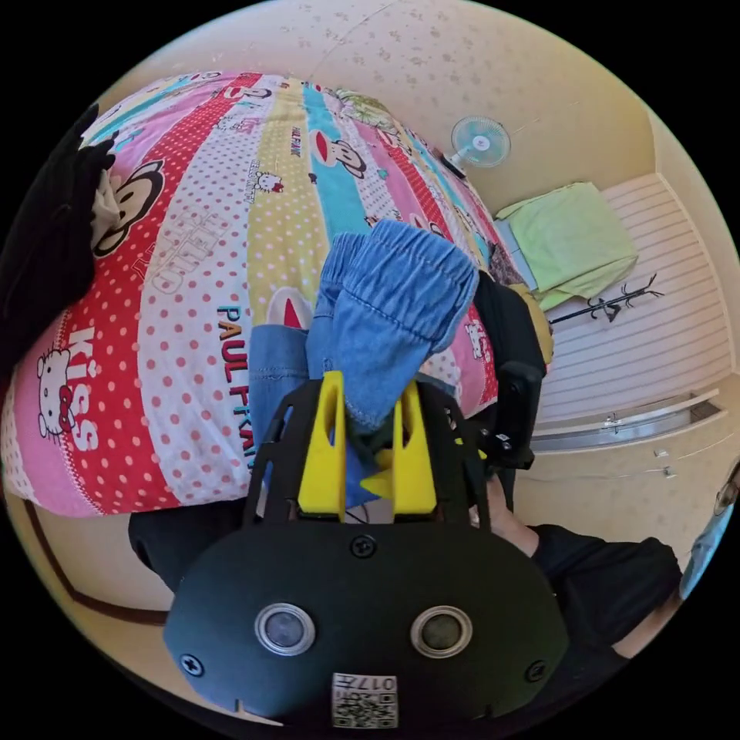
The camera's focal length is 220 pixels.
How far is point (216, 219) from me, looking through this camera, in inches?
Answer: About 6.7 inches.
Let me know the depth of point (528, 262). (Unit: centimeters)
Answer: About 151.8 centimeters.
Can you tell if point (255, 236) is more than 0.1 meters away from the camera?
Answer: Yes.
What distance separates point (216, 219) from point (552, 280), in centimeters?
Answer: About 224.4 centimeters.
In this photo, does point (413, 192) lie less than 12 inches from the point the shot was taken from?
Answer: No.
